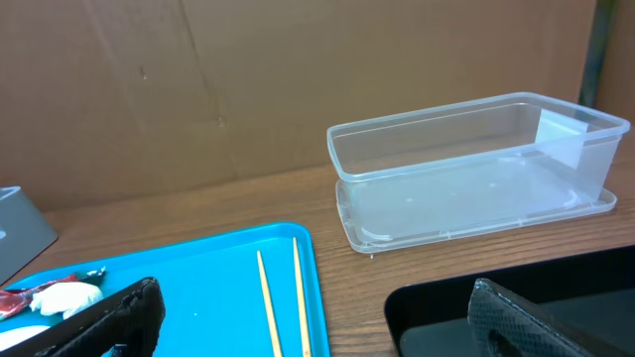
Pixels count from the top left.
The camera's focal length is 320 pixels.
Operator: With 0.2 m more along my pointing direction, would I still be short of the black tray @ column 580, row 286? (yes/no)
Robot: no
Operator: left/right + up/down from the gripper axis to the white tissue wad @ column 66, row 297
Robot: 27.3 cm left and 19.5 cm down
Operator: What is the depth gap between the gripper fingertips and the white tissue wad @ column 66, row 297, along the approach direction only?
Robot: about 18.9 cm
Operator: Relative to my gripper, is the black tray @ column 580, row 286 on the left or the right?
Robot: right
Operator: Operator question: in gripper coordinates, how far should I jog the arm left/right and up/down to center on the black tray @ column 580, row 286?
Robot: 22.9 cm right and 12.9 cm down
